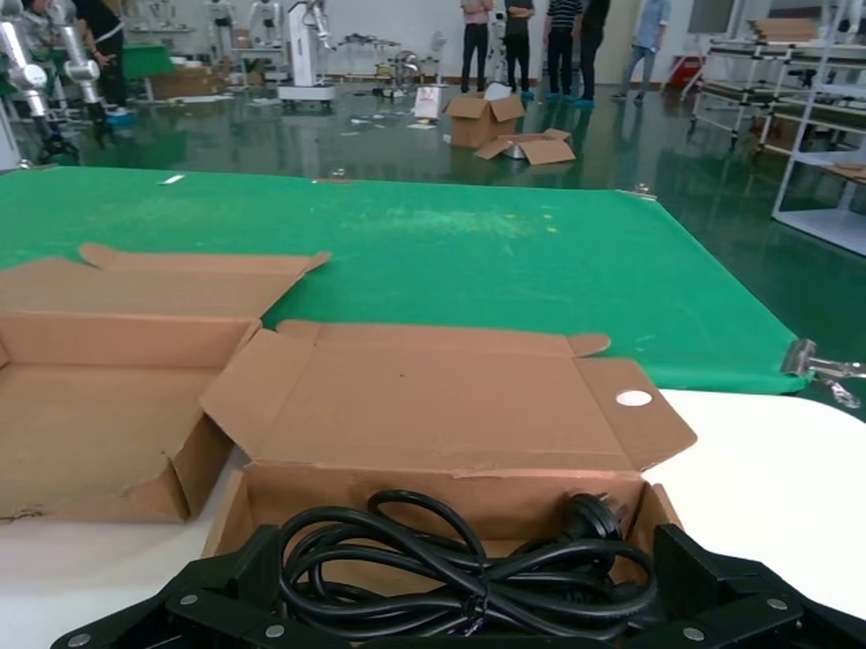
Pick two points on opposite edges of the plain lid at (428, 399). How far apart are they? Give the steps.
Real size ≈ 32.0 cm
Edges: (210, 389), (674, 411)
Apparent size = √((674 - 210)² + (411 - 389)²) = 465 px
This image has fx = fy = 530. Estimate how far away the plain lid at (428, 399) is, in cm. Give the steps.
Depth = focal length · real size / apparent size = 530 · 32.0 / 465 = 36.5 cm
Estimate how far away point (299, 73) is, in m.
5.122
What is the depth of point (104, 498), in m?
0.293
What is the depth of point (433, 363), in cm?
44.2
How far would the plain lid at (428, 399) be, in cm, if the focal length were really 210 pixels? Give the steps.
Depth = focal length · real size / apparent size = 210 · 32.0 / 465 = 14.5 cm
